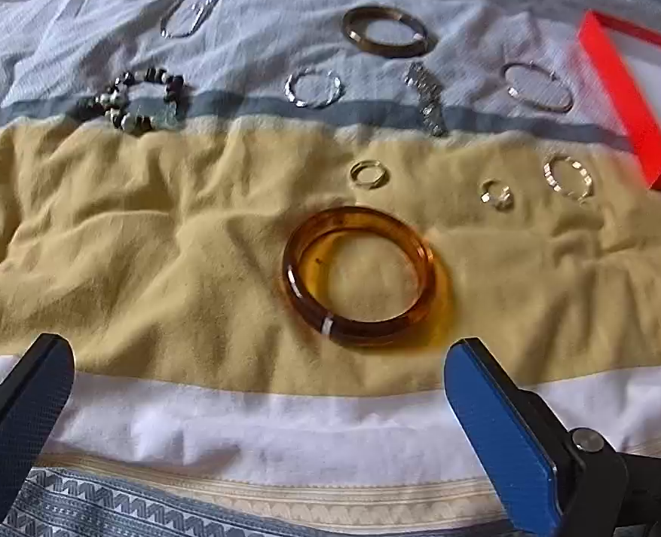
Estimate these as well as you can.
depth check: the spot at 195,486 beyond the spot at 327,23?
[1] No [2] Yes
1
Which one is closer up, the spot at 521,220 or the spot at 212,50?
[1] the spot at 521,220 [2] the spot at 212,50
1
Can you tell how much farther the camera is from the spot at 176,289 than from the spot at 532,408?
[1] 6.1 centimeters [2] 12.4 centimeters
2
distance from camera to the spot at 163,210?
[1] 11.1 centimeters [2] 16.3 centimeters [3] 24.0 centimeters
3
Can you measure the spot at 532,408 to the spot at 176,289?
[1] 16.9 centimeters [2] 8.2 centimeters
1
